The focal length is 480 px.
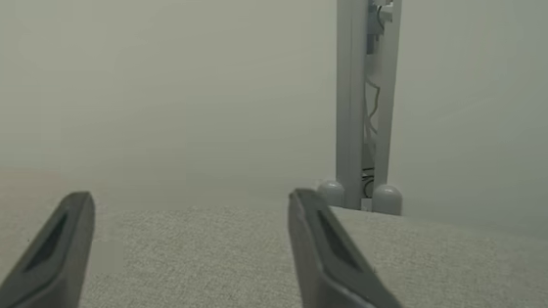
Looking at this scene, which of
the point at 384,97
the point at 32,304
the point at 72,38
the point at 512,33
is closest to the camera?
the point at 32,304

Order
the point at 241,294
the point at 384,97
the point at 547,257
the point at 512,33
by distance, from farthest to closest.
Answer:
the point at 384,97 > the point at 512,33 > the point at 547,257 > the point at 241,294

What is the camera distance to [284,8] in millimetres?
660

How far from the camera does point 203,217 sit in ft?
1.424

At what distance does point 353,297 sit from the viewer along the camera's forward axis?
0.079 metres

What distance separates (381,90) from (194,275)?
424 millimetres

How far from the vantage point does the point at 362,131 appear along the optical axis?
71.5cm

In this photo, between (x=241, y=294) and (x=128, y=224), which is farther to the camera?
(x=128, y=224)

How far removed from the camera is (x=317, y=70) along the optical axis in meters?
0.685

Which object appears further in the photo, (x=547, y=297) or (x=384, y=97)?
(x=384, y=97)

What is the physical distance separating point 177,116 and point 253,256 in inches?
18.60

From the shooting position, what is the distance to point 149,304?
31.4 centimetres

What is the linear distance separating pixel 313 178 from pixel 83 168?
0.472 metres

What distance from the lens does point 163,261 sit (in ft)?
1.182

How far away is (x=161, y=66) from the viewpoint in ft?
2.506

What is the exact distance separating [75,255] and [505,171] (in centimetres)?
66.6

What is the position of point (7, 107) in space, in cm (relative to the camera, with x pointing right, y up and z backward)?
(-56.0, 10.0, -93.9)

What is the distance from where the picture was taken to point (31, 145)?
0.961 m

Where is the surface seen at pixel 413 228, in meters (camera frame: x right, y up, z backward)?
(0.112, -0.062, -0.424)

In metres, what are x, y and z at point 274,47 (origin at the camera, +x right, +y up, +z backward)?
(-0.002, 0.149, -0.688)

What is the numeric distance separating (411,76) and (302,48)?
14.3 centimetres

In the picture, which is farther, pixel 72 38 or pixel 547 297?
pixel 72 38

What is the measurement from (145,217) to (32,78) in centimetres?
60.3
